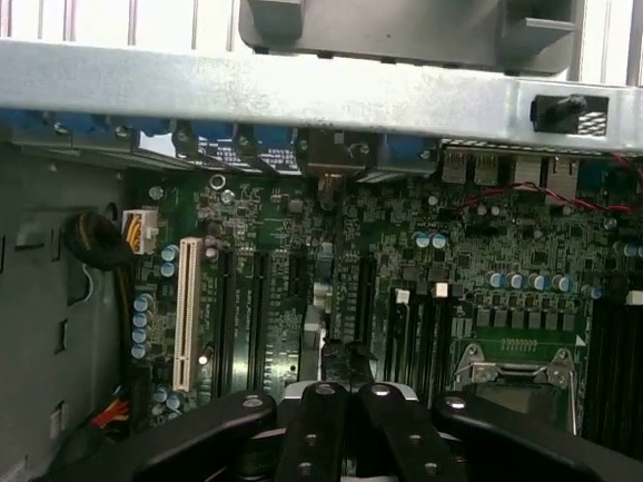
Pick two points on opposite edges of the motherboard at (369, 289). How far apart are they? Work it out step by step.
Actual span ≈ 28.7 cm
Endpoints: (136, 285), (634, 294)
Span in pixels = √((634 - 136)² + (294 - 285)²) = 498 px
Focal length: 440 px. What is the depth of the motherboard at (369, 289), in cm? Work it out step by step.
Distance = focal length · actual span / span in pixels = 440 · 28.7 / 498 = 25.4 cm
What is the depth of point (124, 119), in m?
0.143
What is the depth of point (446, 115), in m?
0.107
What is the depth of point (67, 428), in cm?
20.7
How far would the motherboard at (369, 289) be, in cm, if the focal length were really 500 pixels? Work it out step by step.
Distance = focal length · actual span / span in pixels = 500 · 28.7 / 498 = 28.8 cm
